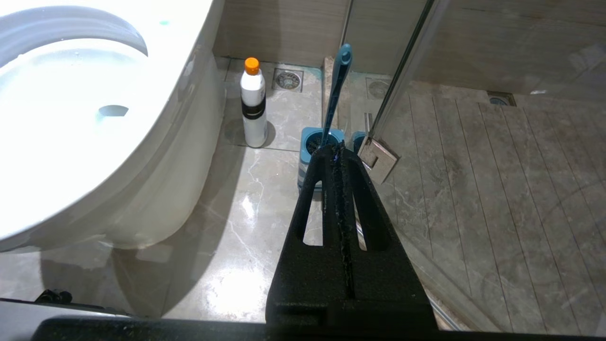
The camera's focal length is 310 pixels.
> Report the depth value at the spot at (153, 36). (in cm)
51.6 cm.
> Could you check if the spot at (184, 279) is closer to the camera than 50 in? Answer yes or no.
Yes.
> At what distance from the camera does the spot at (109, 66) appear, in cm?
61.1 cm.
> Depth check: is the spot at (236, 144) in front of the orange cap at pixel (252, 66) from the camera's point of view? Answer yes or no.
No.
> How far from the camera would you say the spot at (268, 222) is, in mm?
800 mm.
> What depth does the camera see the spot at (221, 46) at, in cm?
104.0 cm.
